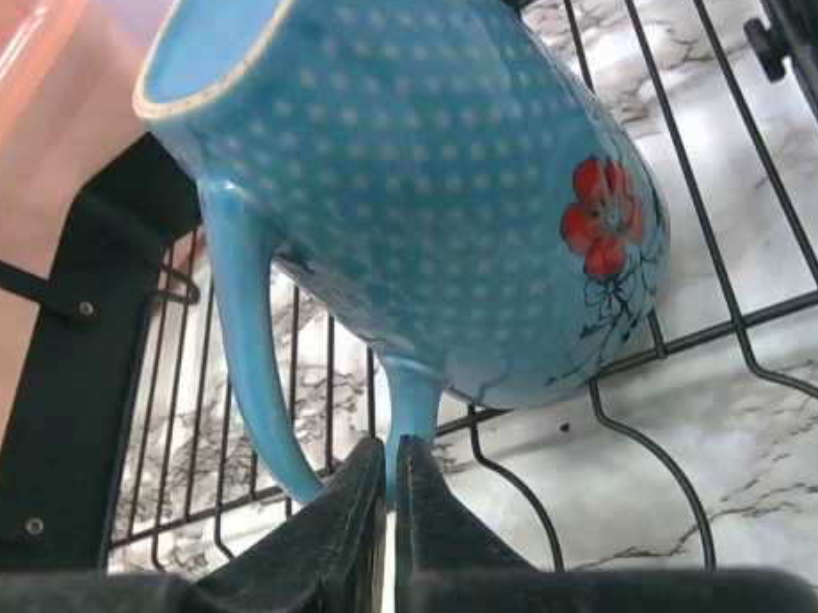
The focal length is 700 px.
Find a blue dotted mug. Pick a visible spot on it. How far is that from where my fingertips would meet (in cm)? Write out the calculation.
Where the fingertips would meet: pixel (390, 455), depth: about 14.9 cm
Blue dotted mug: pixel (381, 137), depth: about 11.8 cm
Forward = object depth - fingertip depth = 11.8 - 14.9 = -3.1 cm
Right of the fingertips: about 0.0 cm
Down from the fingertips: about -5.8 cm
Straight-line distance = sqrt(forward^2 + right^2 + down^2) = sqrt((-3.1)^2 + 0.0^2 + (-5.8)^2) = 6.6 cm
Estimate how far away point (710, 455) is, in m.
0.170
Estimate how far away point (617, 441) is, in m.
0.187
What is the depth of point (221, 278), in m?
0.128
